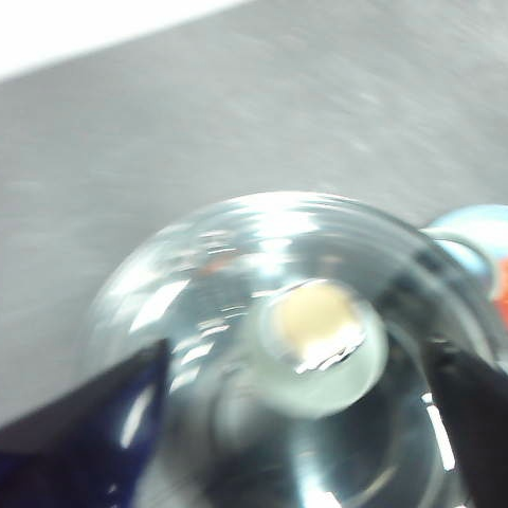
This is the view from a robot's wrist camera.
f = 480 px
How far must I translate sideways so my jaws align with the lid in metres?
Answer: 0.002 meters to the left
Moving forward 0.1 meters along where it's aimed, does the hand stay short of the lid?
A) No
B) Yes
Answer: A) No
